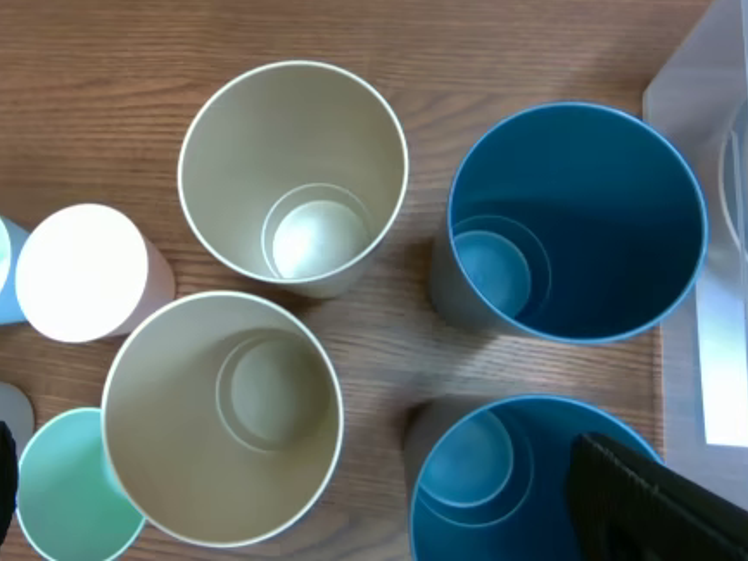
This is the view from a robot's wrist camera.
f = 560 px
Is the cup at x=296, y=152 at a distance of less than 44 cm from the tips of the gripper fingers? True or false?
true
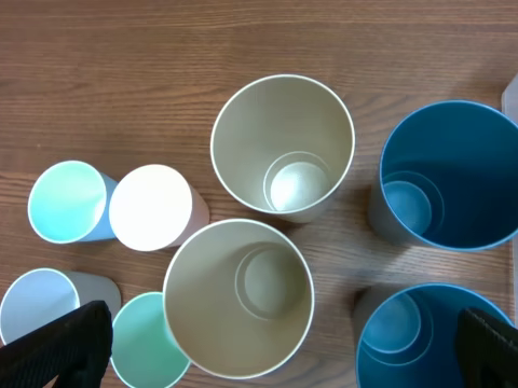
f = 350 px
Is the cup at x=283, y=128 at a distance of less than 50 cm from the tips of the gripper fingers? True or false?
true
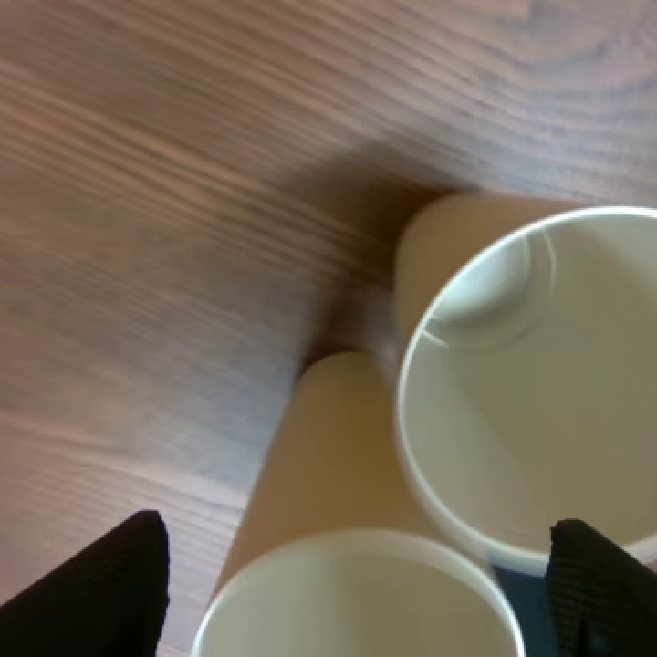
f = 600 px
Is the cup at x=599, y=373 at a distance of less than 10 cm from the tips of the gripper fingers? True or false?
false
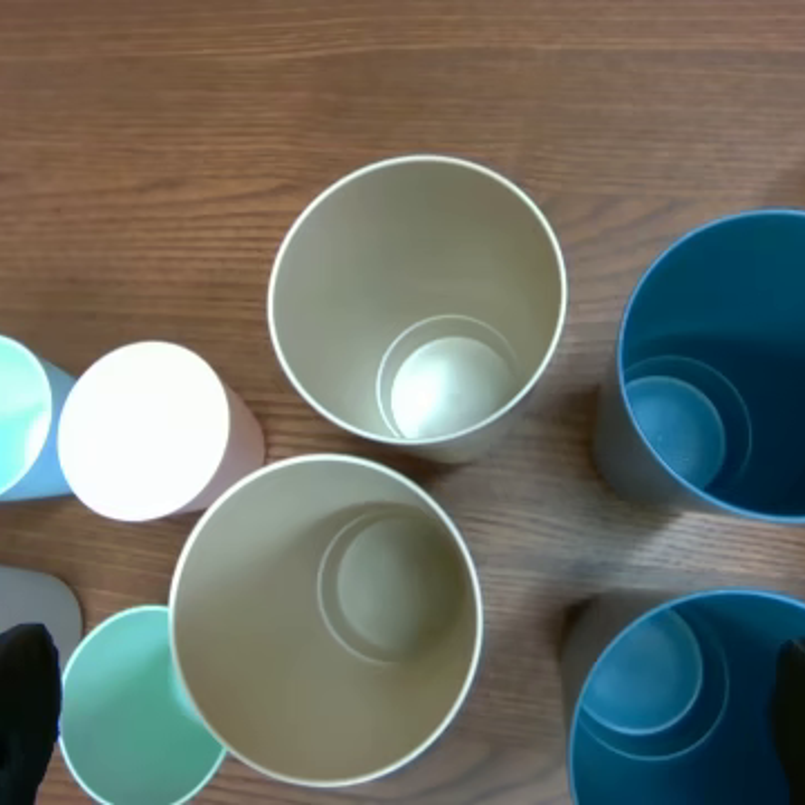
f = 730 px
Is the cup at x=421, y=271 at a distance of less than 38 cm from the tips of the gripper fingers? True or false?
true
